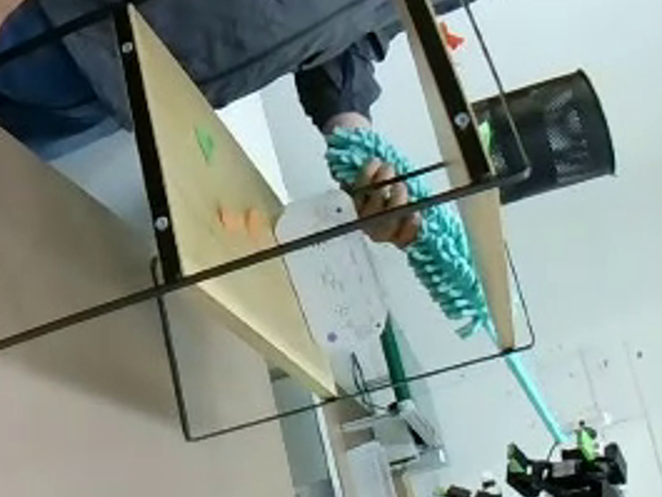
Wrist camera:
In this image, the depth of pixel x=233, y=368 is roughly 1.14 m.
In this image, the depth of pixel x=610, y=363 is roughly 3.66 m.
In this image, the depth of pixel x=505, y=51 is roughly 2.81 m.
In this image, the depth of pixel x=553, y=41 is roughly 2.78 m.
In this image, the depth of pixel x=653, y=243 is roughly 3.75 m.
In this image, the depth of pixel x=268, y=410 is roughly 1.25 m.
